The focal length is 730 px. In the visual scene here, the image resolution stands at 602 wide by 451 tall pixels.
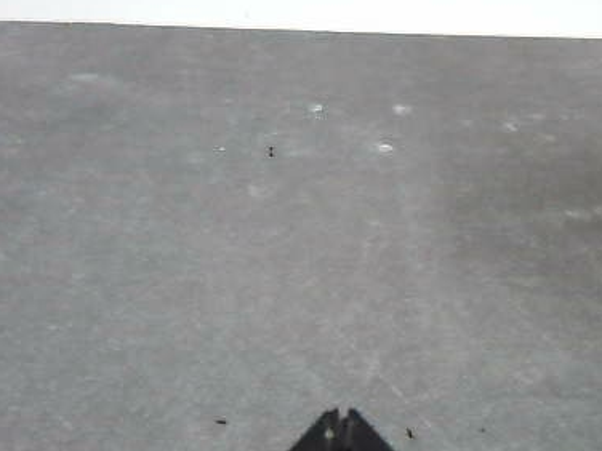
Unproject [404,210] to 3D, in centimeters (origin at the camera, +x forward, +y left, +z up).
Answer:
(40.7, -5.8, 0.9)

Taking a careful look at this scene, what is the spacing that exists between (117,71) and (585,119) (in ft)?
1.18

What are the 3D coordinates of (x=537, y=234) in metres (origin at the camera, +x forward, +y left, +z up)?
(0.386, -0.127, -0.005)

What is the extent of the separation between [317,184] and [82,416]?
20.8cm

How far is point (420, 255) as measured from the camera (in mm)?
367

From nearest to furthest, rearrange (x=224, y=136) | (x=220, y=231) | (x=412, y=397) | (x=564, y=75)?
(x=412, y=397)
(x=220, y=231)
(x=224, y=136)
(x=564, y=75)

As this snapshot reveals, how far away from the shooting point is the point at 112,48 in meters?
0.64

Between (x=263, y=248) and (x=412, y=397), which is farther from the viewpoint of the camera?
(x=263, y=248)

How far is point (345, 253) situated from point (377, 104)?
0.21 metres

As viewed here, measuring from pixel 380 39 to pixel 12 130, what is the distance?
343 mm

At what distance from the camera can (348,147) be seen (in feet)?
1.57

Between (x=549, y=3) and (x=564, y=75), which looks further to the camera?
(x=549, y=3)

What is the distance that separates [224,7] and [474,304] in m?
0.46

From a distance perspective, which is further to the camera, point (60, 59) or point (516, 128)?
point (60, 59)

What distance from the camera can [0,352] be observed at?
0.30 meters

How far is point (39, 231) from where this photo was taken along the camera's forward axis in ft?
1.26

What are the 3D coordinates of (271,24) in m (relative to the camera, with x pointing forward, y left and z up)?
(0.704, 0.027, 0.187)

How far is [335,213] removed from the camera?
1.319ft

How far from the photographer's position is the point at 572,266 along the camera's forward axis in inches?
14.19

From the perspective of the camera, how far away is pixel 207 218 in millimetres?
396

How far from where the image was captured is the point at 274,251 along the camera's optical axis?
0.37 metres

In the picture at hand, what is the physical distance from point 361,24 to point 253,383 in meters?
0.49

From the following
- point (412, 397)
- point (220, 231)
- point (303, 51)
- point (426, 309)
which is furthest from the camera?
point (303, 51)
